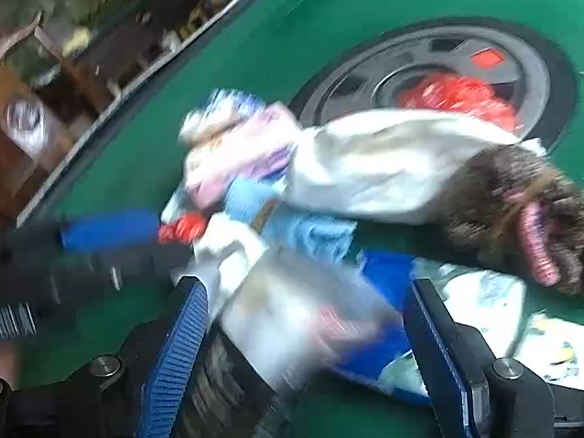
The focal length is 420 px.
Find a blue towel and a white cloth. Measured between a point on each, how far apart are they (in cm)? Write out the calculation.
Blue towel: at (317, 235), depth ≈ 19.5 cm
White cloth: at (381, 165), depth ≈ 18.2 cm
Difference across the image ≈ 4.3 cm
Depth difference = 19.5 - 18.2 = 1.3 cm
Total distance = √(difference across the image² + depth difference²) = √(4.3² + 1.3²) = 4.5 cm
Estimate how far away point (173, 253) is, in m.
0.17
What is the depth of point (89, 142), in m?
0.52
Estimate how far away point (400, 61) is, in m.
0.31
